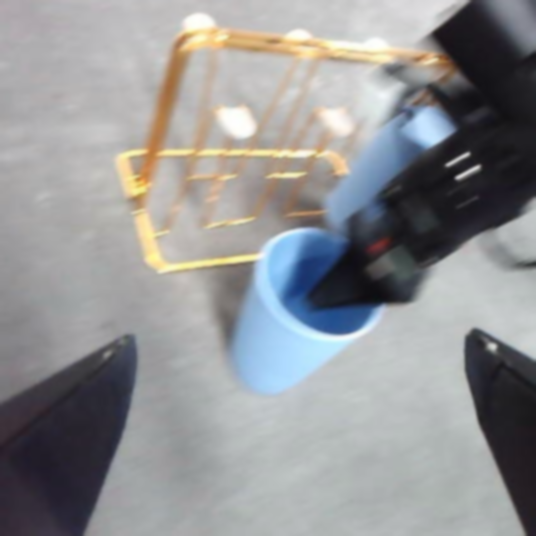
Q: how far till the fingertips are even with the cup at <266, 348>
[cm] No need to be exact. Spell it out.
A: twenty centimetres
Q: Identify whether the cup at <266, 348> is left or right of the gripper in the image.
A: left
